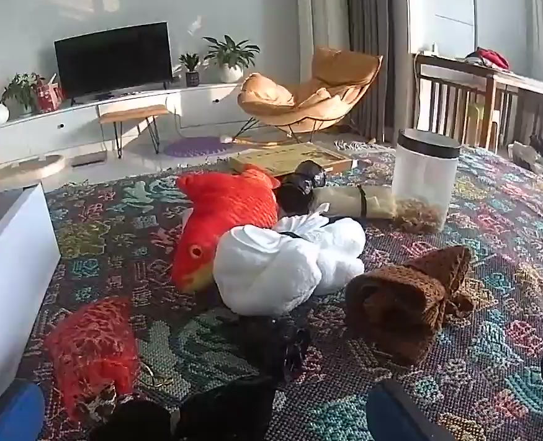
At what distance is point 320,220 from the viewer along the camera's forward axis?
36.0 centimetres

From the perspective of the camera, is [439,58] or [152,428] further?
[439,58]

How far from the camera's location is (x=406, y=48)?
240.5 cm

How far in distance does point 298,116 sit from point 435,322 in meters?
1.861

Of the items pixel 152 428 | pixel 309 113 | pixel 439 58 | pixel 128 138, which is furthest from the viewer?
pixel 128 138

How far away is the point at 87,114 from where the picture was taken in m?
2.538

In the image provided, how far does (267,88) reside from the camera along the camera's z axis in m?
2.342

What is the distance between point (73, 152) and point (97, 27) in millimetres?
1022

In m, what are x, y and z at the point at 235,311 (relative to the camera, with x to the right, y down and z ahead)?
(-0.028, 0.073, 0.301)

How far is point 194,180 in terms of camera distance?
386mm

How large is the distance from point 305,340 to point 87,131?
9.154ft

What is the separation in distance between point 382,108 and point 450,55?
0.745m

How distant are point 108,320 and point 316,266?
6.47 inches

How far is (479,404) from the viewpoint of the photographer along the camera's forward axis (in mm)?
239

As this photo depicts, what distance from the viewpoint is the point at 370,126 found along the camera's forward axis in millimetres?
2776

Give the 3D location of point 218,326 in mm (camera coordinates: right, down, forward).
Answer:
(-45, 91, 317)

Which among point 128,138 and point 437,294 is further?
point 128,138

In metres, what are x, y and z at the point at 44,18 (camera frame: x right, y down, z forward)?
(-1.638, -1.656, 2.296)

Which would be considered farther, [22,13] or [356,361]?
[22,13]

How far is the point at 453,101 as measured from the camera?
222.6 centimetres

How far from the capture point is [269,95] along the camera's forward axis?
233.6cm

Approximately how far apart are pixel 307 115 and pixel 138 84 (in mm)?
1455

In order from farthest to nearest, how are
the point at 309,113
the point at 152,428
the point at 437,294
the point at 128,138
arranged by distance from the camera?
the point at 128,138 → the point at 309,113 → the point at 437,294 → the point at 152,428
